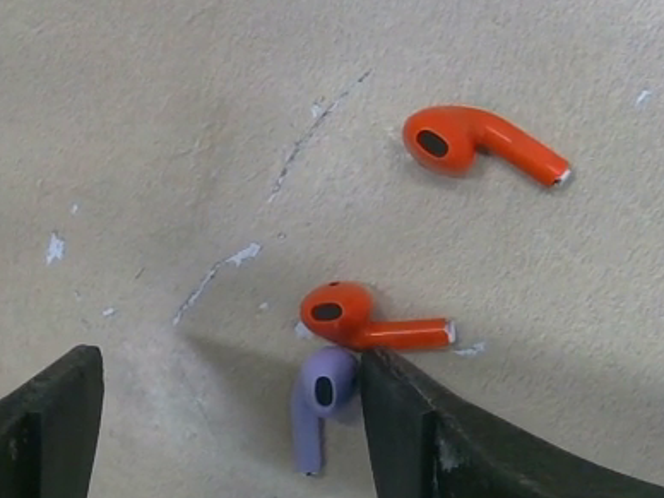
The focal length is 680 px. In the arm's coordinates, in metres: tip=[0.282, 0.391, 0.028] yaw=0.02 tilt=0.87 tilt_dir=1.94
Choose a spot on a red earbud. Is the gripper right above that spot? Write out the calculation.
Red earbud: pixel (363, 319)
Where the gripper would land: (255, 350)
Offset right in the image ≈ 0.027 m
Offset up in the image ≈ 0.008 m
Image right, in the arm's axes = (cos(yaw), sin(yaw)) = (cos(0.02), sin(0.02)) = (1.000, 0.020)
Image up, in the arm's axes = (-sin(yaw), cos(yaw)) = (-0.020, 1.000)
Move = offset right * image right + offset up * image up = 0.027 * (1.000, 0.020) + 0.008 * (-0.020, 1.000) = (0.027, 0.009) m
New position = tip + move = (0.282, 0.391) + (0.027, 0.009) = (0.309, 0.400) m
Length of the move = sqrt(0.027^2 + 0.009^2) = 0.028 m
Lined up (within 0.02 m)? 0.028 >= 0.02, so no
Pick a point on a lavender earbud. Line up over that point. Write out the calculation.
Lavender earbud: pixel (320, 404)
Where the gripper would land: (255, 350)
Offset right in the image ≈ 0.018 m
Offset up in the image ≈ -0.010 m
Image right, in the arm's axes = (cos(yaw), sin(yaw)) = (cos(0.02), sin(0.02)) = (1.000, 0.020)
Image up, in the arm's axes = (-sin(yaw), cos(yaw)) = (-0.020, 1.000)
Move = offset right * image right + offset up * image up = 0.018 * (1.000, 0.020) + (-0.010) * (-0.020, 1.000) = (0.018, -0.010) m
New position = tip + move = (0.282, 0.391) + (0.018, -0.010) = (0.300, 0.381) m
Length of the move = sqrt(0.018^2 + (-0.010)^2) = 0.021 m
Already lined up (within 0.02 m)? 0.021 >= 0.02, so no
